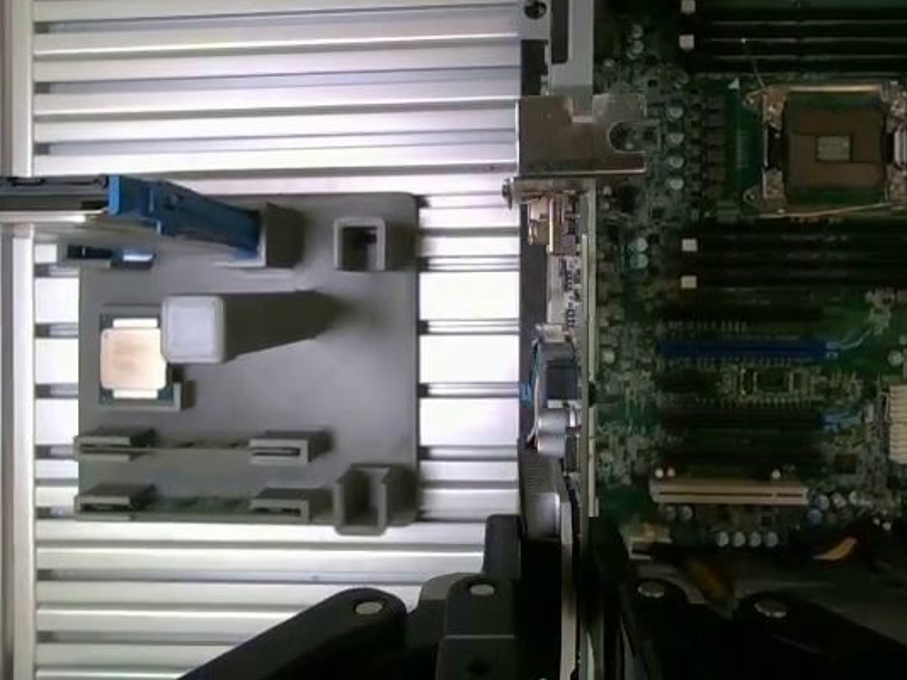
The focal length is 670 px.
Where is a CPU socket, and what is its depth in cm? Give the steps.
Pixel: (843, 148)
Edge pixels: (833, 83), (837, 206)
Size in the image = √((837 - 833)² + (206 - 83)²) = 123 px
True size ≈ 7.0 cm
Depth = focal length × true size / size in the image = 670 × 7.0 / 123 = 38.1 cm
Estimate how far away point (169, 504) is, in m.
0.40
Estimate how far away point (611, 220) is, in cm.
38.7
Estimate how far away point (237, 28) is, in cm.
42.0
